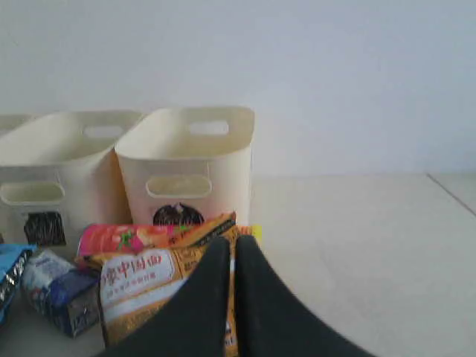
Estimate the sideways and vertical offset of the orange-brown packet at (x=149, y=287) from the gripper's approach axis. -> left 8 centimetres; down 15 centimetres
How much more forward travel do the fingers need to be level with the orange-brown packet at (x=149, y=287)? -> approximately 17 centimetres
